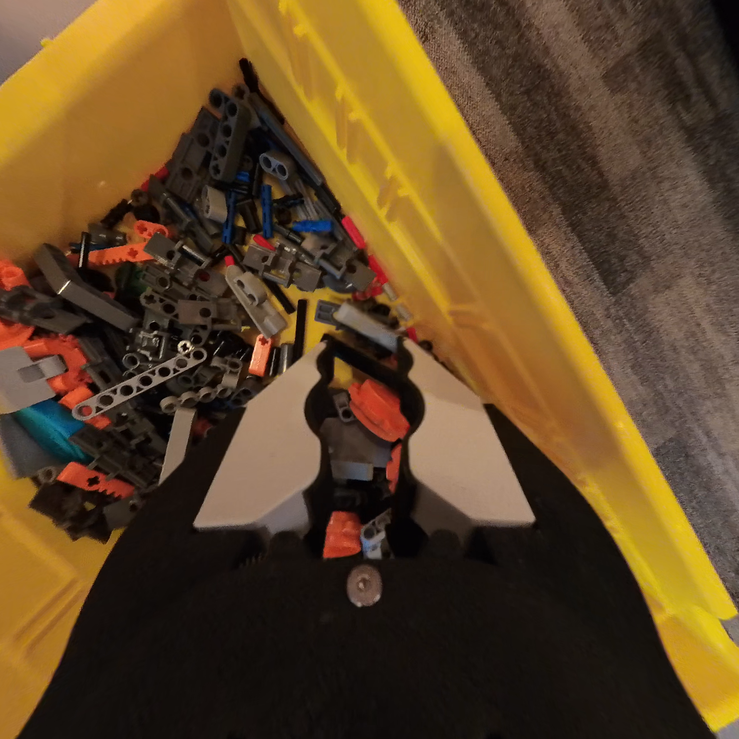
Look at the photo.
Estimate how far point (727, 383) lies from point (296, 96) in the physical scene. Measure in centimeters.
142.7

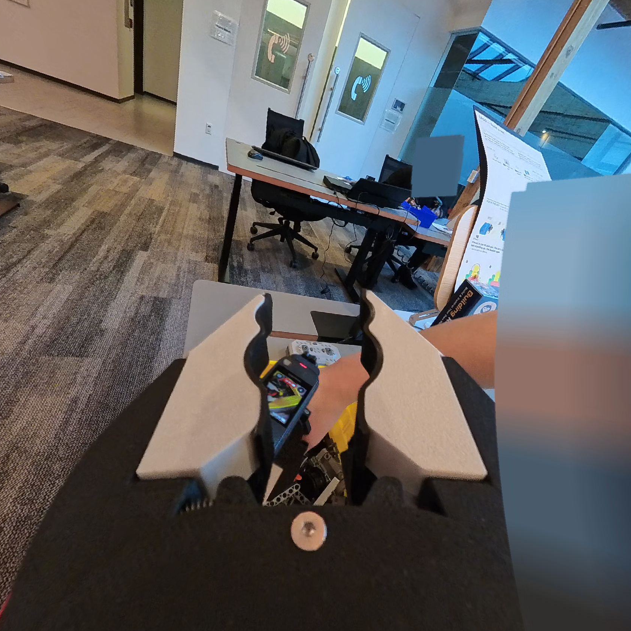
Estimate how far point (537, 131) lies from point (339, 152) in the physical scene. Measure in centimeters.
289.7

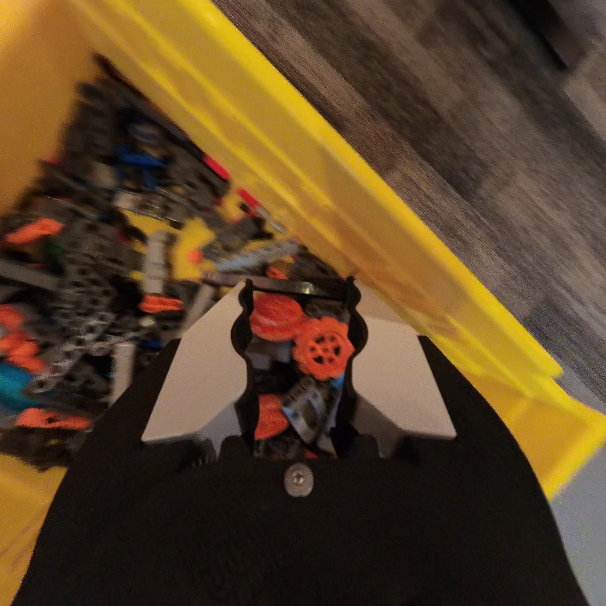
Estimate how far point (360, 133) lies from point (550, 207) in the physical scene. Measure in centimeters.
77.5

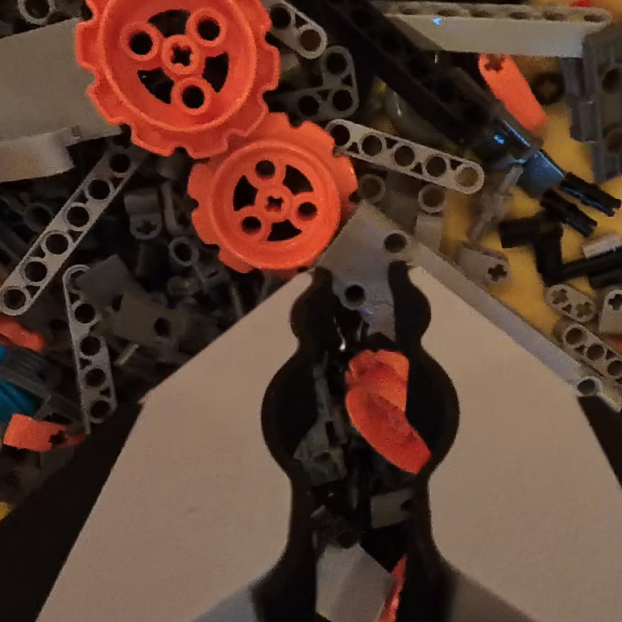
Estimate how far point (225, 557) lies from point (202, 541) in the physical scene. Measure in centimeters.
0.4

